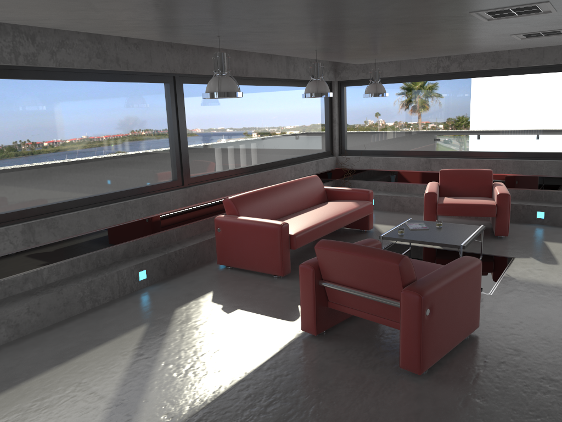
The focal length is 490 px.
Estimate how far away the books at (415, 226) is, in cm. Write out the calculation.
Edge pixels: (405, 223), (429, 230)
Actual size ~ 30.8 cm
Size in the image = sqrt((429 - 405)**2 + (230 - 223)**2) = 25 px
Depth = focal length * actual size / size in the image = 490 * 30.8 / 25 = 603.7 cm
